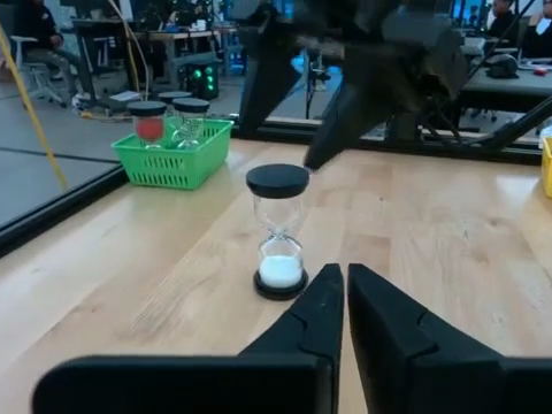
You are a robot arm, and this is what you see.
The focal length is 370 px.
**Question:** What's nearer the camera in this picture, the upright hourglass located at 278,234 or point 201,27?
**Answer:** The upright hourglass located at 278,234.

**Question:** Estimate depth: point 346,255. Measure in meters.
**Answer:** 0.349 meters.

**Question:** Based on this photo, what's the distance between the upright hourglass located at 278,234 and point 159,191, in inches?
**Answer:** 9.9 inches.

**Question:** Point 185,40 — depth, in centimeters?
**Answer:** 413.7 centimeters.

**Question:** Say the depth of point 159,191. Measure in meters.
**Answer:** 0.484 meters.

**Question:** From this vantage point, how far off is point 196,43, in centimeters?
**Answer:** 420.6 centimeters.

